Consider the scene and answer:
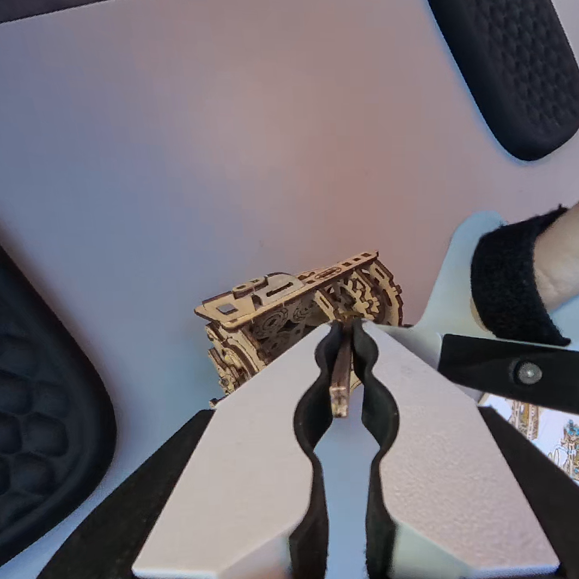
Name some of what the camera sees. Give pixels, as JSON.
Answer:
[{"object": "thin wooden strip", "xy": [339, 382]}]

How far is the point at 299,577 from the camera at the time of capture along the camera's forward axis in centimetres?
6.8

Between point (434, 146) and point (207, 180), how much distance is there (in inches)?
6.84

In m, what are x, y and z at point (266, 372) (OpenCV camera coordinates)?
(-0.004, 0.021, 0.107)

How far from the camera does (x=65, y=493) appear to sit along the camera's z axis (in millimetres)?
187

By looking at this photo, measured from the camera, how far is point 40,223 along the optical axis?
22.8cm

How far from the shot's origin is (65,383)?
7.73 inches

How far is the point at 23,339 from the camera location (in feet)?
0.64

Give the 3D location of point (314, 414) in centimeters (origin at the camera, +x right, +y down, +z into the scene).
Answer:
(0.6, 3.0, 9.8)

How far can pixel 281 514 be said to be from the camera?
0.222ft

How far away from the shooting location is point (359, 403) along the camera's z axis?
0.860 feet

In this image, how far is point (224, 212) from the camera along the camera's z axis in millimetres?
262
